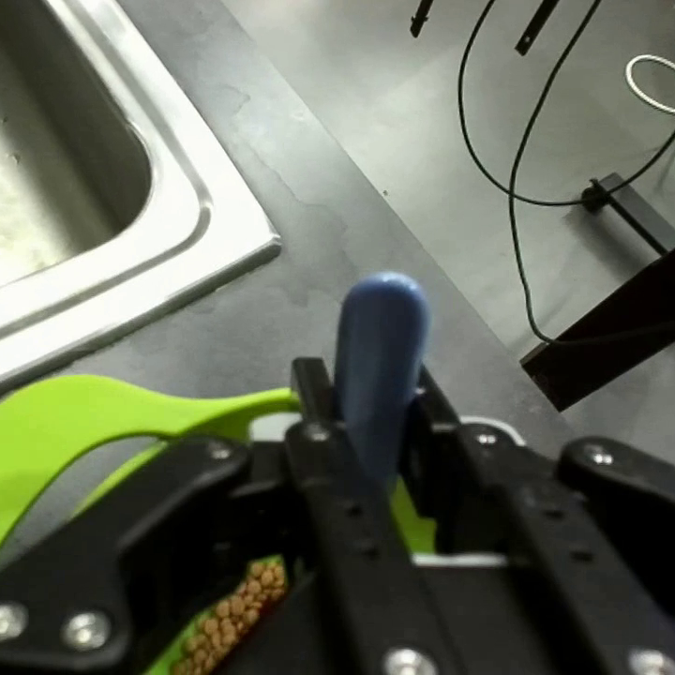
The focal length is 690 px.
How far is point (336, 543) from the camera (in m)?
0.090
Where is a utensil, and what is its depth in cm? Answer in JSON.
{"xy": [382, 327], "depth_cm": 14.5}
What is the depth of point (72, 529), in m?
0.099
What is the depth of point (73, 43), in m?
0.374
